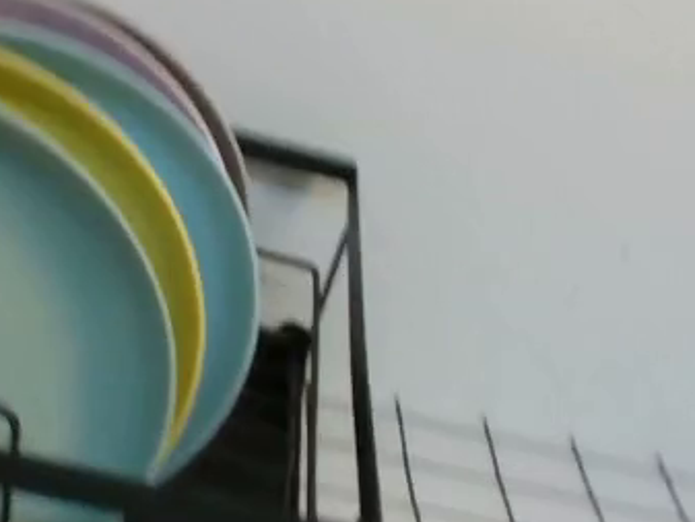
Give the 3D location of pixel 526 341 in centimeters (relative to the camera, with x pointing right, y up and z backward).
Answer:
(9.1, -4.1, -64.2)

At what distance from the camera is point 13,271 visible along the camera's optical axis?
0.339m

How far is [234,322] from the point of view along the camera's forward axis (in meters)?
0.407

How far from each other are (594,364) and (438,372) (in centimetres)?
7.9

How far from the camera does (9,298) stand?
34.0 centimetres

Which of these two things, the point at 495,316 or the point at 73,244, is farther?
the point at 495,316

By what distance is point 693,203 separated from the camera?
0.605 metres

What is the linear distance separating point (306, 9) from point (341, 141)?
0.209 ft

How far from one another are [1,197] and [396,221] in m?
0.287

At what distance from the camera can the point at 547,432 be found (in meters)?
0.668

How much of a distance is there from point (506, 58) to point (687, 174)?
0.345ft

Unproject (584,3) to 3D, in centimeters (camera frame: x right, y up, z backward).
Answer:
(9.9, 10.8, -55.3)

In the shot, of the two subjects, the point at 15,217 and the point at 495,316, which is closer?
the point at 15,217

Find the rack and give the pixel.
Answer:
[337,370]

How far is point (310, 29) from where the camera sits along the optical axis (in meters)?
0.548

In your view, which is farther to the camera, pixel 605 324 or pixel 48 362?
pixel 605 324

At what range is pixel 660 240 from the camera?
0.613 meters

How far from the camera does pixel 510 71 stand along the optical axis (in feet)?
1.856
